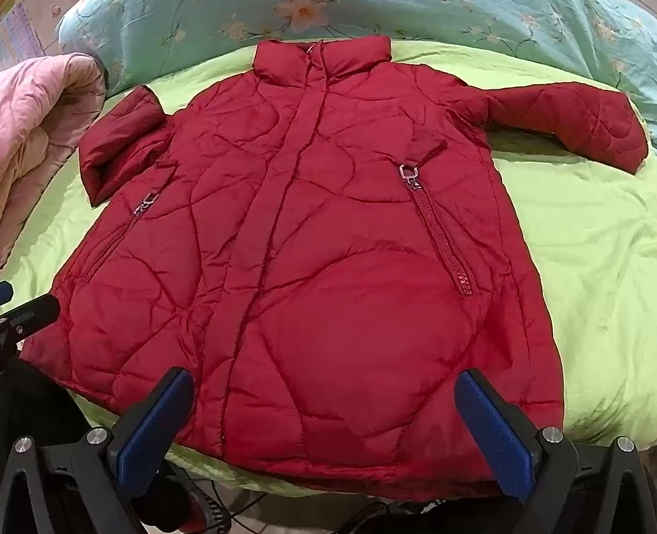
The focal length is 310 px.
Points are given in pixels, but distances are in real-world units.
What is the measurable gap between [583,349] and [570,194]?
0.206 m

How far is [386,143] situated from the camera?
1.054ft

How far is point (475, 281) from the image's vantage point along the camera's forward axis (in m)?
0.199

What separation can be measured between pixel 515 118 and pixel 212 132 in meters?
0.403

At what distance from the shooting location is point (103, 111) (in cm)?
59.4

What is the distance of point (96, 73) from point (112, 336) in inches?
30.31

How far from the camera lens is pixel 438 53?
1.589 ft

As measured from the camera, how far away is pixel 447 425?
0.137 metres

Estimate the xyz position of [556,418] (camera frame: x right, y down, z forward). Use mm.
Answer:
(120, 77, 115)

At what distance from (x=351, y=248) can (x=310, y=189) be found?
0.091 meters

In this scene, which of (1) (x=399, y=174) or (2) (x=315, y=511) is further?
(2) (x=315, y=511)

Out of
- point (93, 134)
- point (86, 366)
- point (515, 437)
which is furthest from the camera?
point (93, 134)

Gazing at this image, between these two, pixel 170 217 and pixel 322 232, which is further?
pixel 170 217

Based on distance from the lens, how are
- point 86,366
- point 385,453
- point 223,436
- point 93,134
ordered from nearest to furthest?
point 385,453, point 223,436, point 86,366, point 93,134

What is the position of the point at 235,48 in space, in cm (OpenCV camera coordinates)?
(-20.2, -48.8, 54.1)

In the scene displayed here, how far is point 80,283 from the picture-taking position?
271 millimetres

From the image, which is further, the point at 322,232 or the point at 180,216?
the point at 180,216

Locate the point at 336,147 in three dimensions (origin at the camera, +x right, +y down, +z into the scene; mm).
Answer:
(10, -138, 340)

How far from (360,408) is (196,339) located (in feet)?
0.478

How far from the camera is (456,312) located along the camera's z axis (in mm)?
180

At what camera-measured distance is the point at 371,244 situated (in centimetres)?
23.8

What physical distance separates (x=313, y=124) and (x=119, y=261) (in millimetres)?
299

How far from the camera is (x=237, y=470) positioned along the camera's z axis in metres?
0.213
